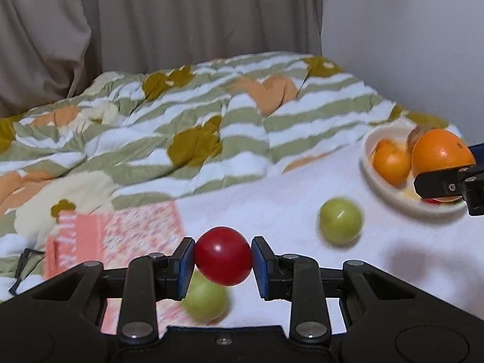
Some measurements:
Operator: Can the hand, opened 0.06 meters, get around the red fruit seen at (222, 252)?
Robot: yes
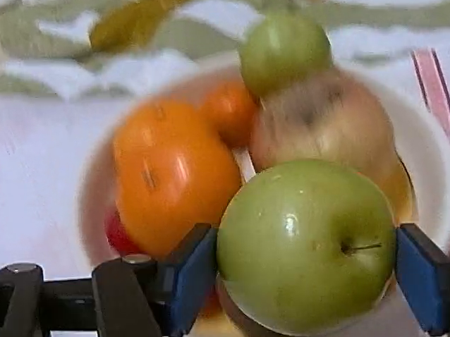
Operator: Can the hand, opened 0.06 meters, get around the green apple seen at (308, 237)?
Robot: yes
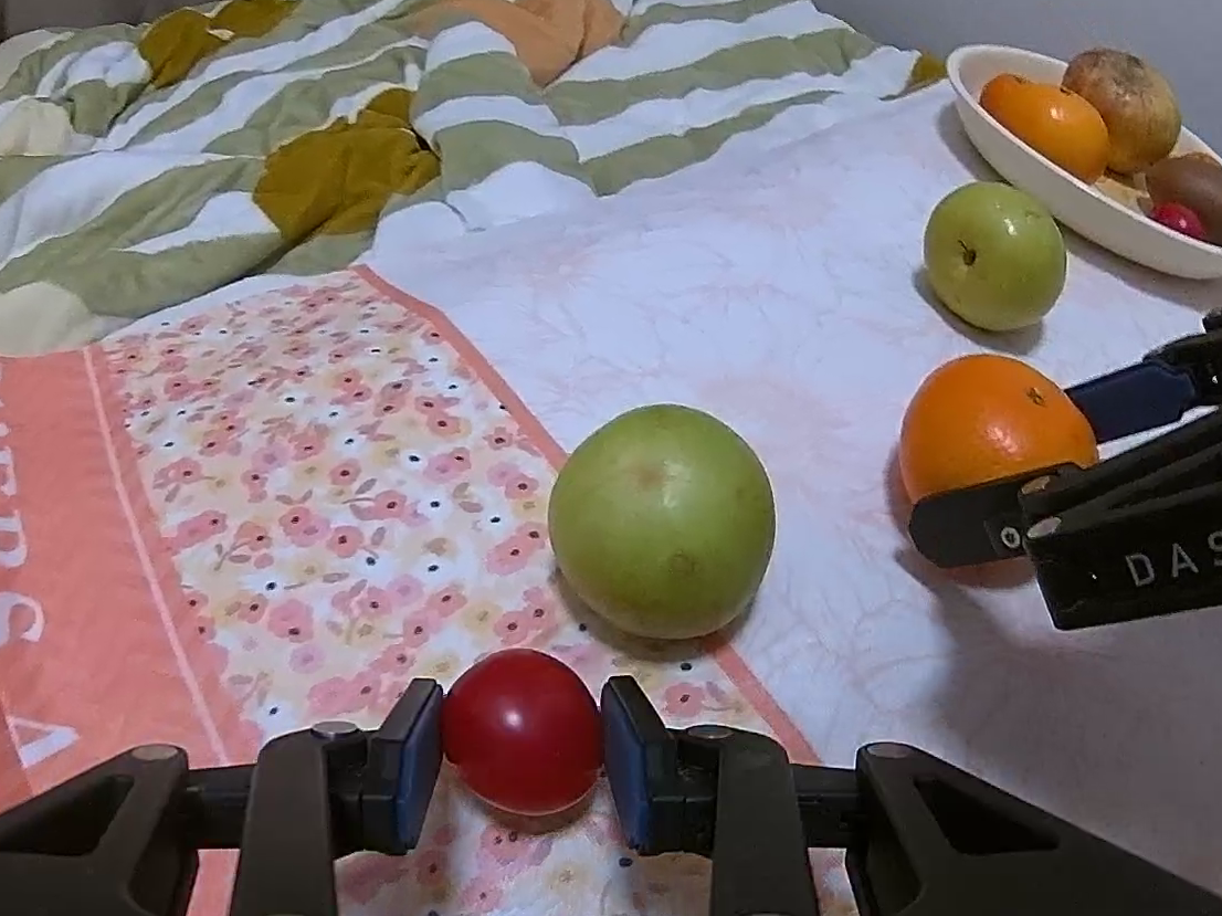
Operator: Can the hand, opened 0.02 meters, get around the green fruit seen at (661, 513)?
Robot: no
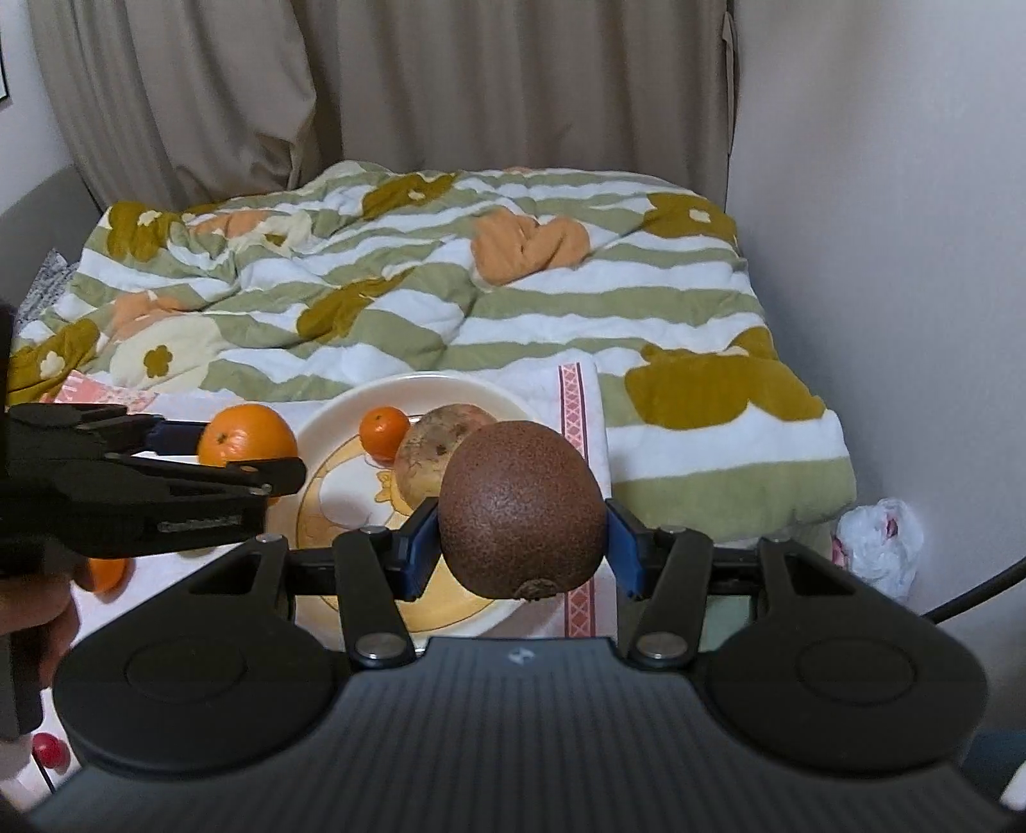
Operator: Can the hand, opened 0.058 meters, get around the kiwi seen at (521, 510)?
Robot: yes
